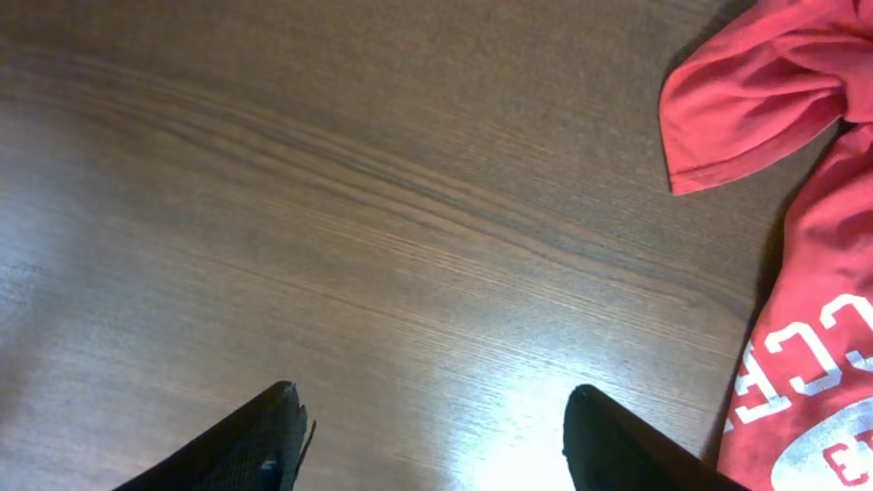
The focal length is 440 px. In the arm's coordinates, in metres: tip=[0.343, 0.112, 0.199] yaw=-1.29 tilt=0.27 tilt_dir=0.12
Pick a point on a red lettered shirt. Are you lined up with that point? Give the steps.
Red lettered shirt: pixel (778, 77)
Where the gripper would land: (420, 245)
Offset right in the image ≈ 0.223 m
Offset up in the image ≈ 0.109 m
Image right, in the arm's axes = (cos(yaw), sin(yaw)) = (cos(-1.29), sin(-1.29)) = (0.277, -0.961)
Image up, in the arm's axes = (-sin(yaw), cos(yaw)) = (0.961, 0.277)
Move = offset right · image right + offset up · image up = 0.223 · (0.277, -0.961) + 0.109 · (0.961, 0.277) = (0.167, -0.184) m
Goal = tip + move = (0.343, 0.112) + (0.167, -0.184) = (0.510, -0.072) m
Distance to move = √(0.167² + (-0.184)²) = 0.248 m
Lined up (within 0.02 m)? 0.248 ≥ 0.02, so no
